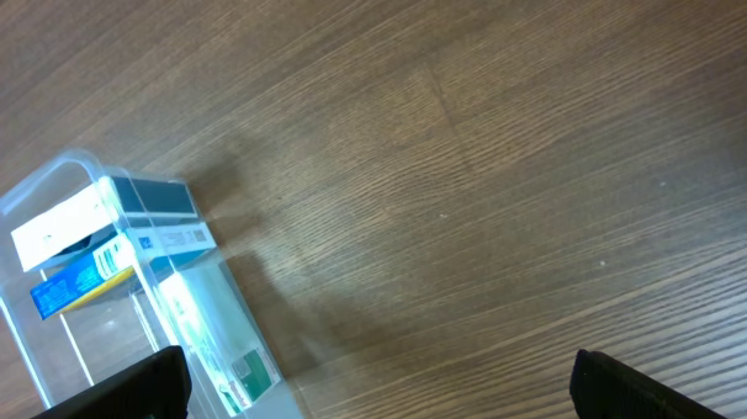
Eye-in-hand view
Hey, is the container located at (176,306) within 22 inches of your fingertips right now? Yes or no?
=> yes
